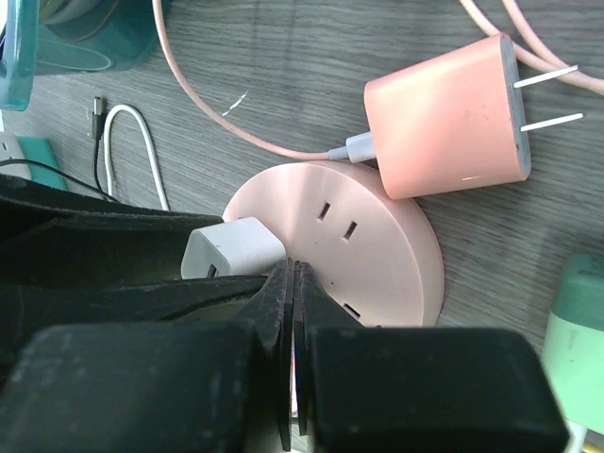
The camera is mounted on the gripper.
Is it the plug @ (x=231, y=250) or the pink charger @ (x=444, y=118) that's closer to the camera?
The pink charger is the nearer one.
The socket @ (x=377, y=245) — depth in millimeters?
It's roughly 129 millimetres from the lens.
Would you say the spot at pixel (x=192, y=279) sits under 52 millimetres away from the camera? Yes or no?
No
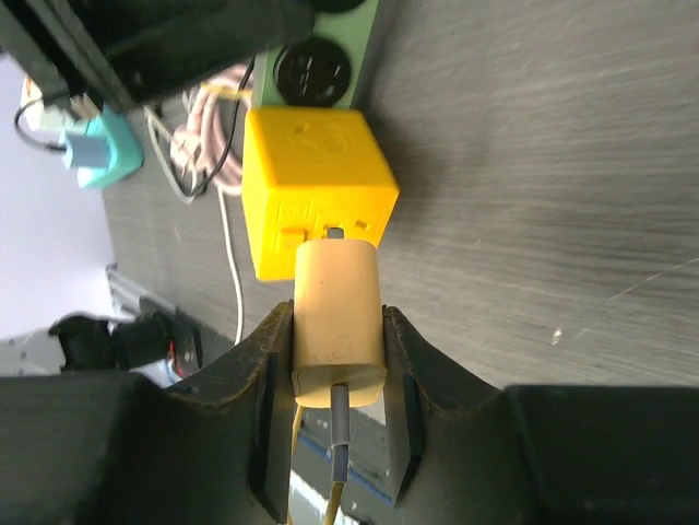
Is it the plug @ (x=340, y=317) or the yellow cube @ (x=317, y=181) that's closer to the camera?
The plug is the nearer one.
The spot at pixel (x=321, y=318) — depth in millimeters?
It's roughly 121 millimetres from the lens.
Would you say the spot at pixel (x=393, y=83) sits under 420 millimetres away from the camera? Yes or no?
Yes
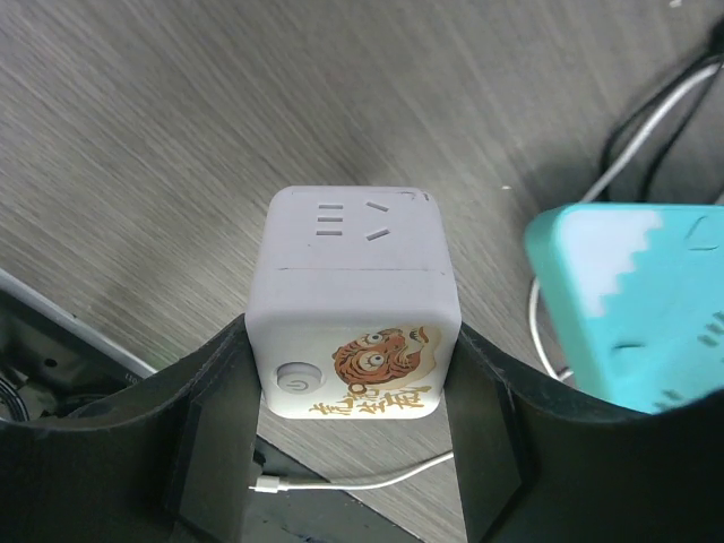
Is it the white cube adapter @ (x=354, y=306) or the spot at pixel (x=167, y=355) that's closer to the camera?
The white cube adapter @ (x=354, y=306) is the nearer one.
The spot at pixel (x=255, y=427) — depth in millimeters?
It's roughly 137 millimetres from the lens.
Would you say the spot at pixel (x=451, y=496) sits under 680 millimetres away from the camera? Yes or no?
Yes
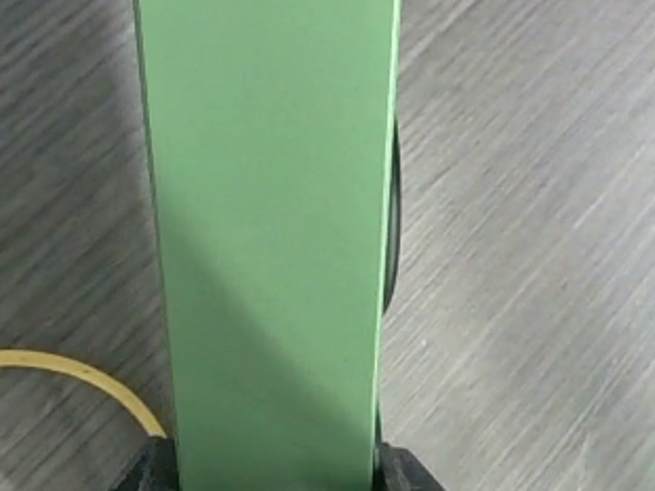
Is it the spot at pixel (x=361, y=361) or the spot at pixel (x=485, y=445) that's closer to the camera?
The spot at pixel (x=361, y=361) is the nearer one.
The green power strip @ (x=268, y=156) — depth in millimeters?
It's roughly 95 millimetres from the lens.
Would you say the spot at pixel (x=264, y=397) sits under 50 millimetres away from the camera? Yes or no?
No
